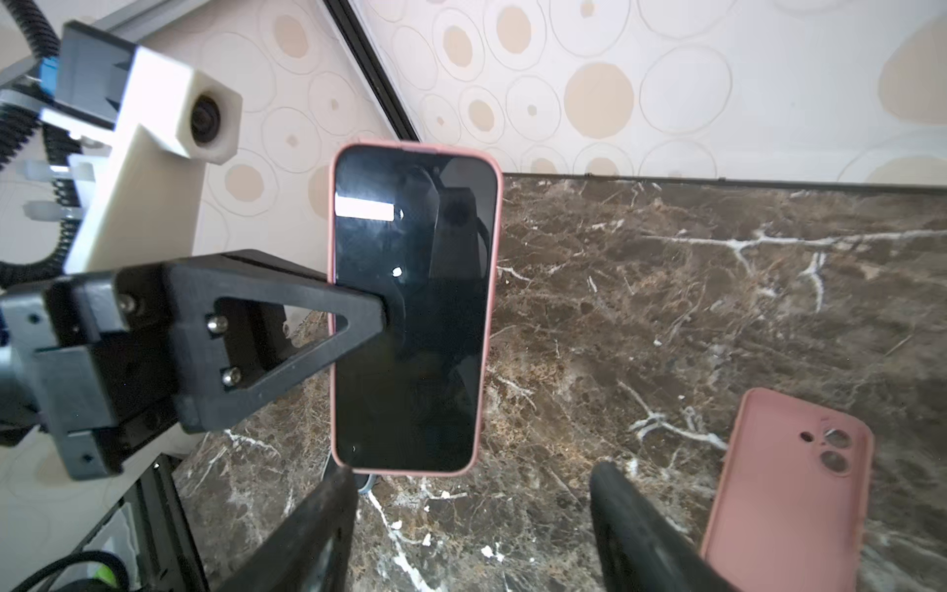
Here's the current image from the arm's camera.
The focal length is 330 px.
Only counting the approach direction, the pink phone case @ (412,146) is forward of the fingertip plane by 8.9 centimetres.
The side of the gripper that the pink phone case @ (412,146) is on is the left.
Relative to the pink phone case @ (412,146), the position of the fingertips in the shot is lower.
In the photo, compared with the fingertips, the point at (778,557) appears lower.
